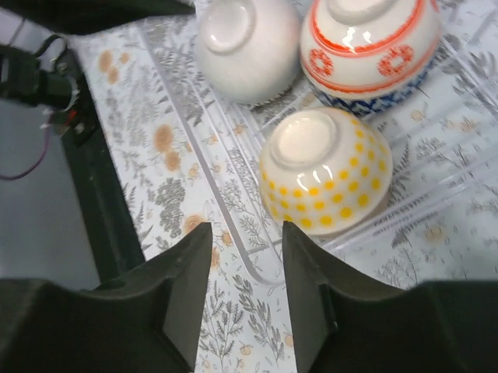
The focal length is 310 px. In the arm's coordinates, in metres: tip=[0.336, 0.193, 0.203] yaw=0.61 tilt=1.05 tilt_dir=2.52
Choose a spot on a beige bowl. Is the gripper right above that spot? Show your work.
Beige bowl: pixel (325, 165)
Spot straight below the gripper: (316, 223)
Error right in the image ≈ 0.014 m
Error up in the image ≈ 0.044 m
Image right, in the arm's axes = (cos(yaw), sin(yaw)) = (cos(0.61), sin(0.61)) = (0.820, 0.573)
Image up, in the arm's axes = (-sin(yaw), cos(yaw)) = (-0.573, 0.820)
Move = error right × image right + error up × image up = 0.014 × (0.820, 0.573) + 0.044 × (-0.573, 0.820) = (-0.014, 0.044) m
Goal = tip + move = (0.336, 0.193) + (-0.014, 0.044) = (0.322, 0.237) m
Distance to move = √((-0.014)² + 0.044²) = 0.046 m
Lined up (within 0.02 m)? 0.046 ≥ 0.02, so no
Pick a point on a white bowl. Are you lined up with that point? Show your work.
White bowl: pixel (369, 50)
Spot straight below the gripper: (316, 223)
Error right in the image ≈ 0.046 m
Error up in the image ≈ 0.128 m
Image right, in the arm's axes = (cos(yaw), sin(yaw)) = (cos(0.61), sin(0.61)) = (0.820, 0.573)
Image up, in the arm's axes = (-sin(yaw), cos(yaw)) = (-0.573, 0.820)
Move = error right × image right + error up × image up = 0.046 × (0.820, 0.573) + 0.128 × (-0.573, 0.820) = (-0.036, 0.131) m
Goal = tip + move = (0.336, 0.193) + (-0.036, 0.131) = (0.300, 0.324) m
Distance to move = √((-0.036)² + 0.131²) = 0.136 m
Lined up (within 0.02 m)? 0.136 ≥ 0.02, so no
